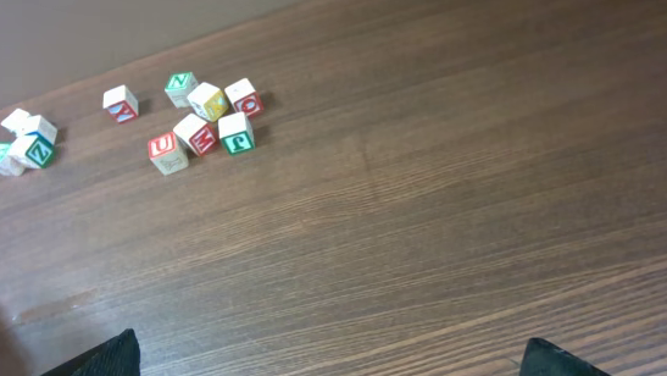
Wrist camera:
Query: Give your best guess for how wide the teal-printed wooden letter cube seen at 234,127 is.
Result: 3.4 centimeters.
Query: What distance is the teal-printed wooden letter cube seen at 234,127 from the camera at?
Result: 42.5 centimeters.
